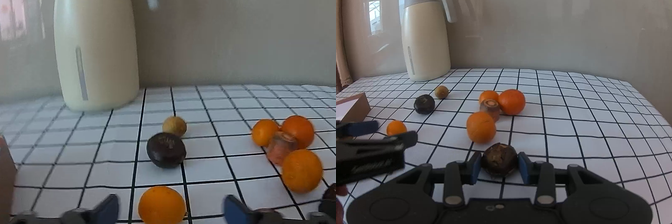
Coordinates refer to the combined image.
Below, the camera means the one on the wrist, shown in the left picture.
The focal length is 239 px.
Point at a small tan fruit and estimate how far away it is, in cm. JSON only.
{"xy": [174, 126], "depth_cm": 27.2}
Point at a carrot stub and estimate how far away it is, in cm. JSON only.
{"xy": [281, 146], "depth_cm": 22.2}
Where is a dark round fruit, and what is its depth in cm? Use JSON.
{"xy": [166, 150], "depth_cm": 22.9}
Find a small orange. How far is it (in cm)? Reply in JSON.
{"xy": [162, 207], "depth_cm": 16.1}
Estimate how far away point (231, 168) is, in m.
0.233
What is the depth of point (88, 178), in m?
0.226
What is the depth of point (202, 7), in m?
0.389
